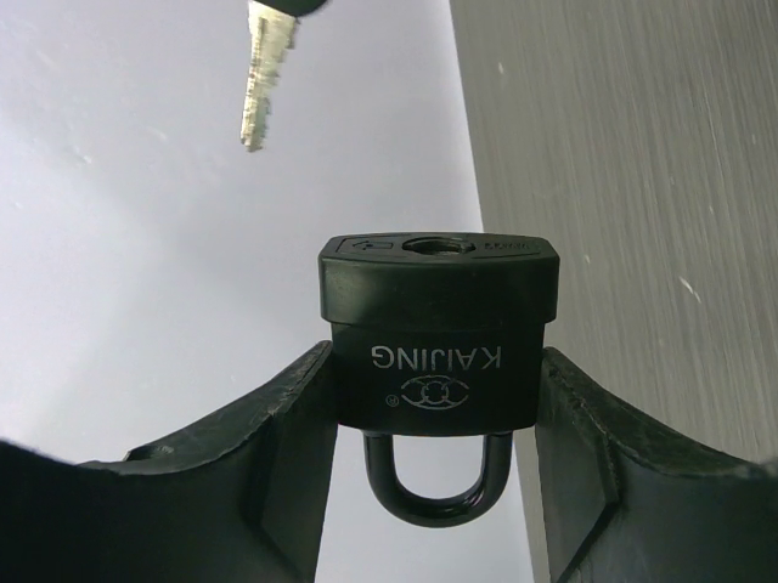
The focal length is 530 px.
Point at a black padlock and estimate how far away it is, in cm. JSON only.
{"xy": [438, 298], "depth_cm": 11.7}
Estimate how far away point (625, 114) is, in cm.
43.3
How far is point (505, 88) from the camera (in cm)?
60.6
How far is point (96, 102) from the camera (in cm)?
58.5
